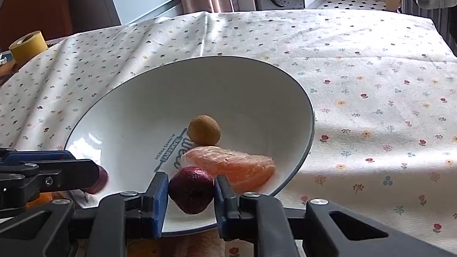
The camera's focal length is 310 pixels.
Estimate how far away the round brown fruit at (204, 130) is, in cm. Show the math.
True span: about 2.8 cm
Edges: (187, 131), (220, 130)
Apparent span = sqrt((220 - 187)^2 + (131 - 130)^2) = 33 px
Depth = focal length * true span / apparent span = 310 * 2.8 / 33 = 26.3 cm
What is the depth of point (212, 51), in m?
0.422
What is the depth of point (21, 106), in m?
0.431
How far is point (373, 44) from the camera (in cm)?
34.2
